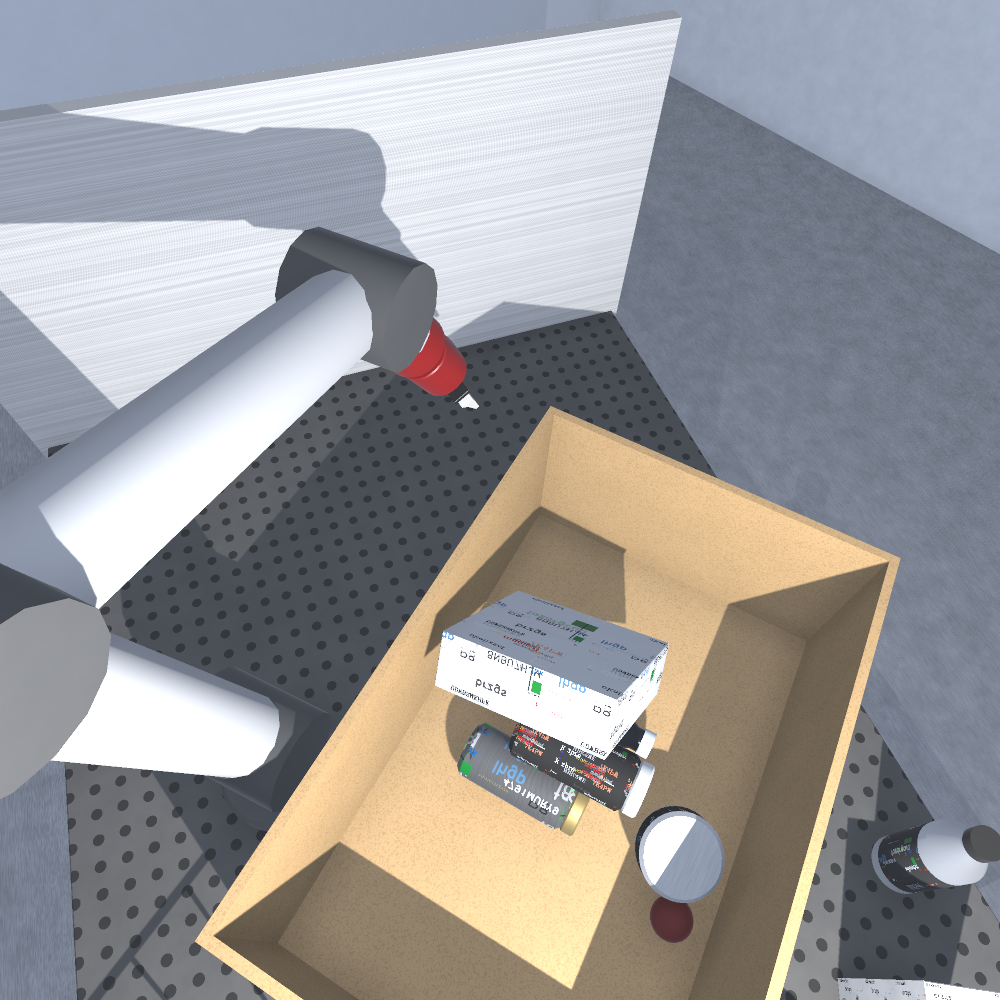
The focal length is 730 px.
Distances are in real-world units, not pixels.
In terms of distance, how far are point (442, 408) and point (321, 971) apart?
0.728 metres

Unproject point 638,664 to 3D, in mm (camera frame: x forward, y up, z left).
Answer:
(707, -160, -134)

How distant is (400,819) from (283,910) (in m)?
0.146

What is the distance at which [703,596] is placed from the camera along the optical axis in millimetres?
954

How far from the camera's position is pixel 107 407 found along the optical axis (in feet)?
3.375

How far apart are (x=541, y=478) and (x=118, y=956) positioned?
0.675 metres

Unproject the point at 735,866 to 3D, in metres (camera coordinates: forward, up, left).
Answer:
(0.770, -0.387, -0.249)

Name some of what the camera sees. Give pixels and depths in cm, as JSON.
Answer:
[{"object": "box", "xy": [553, 670], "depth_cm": 66.6}, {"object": "bottle", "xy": [935, 856], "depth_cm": 68.8}]

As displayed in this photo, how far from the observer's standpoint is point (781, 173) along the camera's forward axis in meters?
2.755

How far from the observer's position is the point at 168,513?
40.4cm

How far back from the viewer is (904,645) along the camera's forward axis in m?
1.740

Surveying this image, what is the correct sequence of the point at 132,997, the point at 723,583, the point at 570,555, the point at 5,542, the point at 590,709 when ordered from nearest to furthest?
1. the point at 5,542
2. the point at 590,709
3. the point at 132,997
4. the point at 723,583
5. the point at 570,555

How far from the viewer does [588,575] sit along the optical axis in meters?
0.965

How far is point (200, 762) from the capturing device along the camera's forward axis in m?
0.543

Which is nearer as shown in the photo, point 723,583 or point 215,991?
point 215,991

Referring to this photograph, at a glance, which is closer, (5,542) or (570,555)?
(5,542)

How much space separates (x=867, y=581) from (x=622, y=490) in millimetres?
282

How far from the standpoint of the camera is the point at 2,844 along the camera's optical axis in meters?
1.448
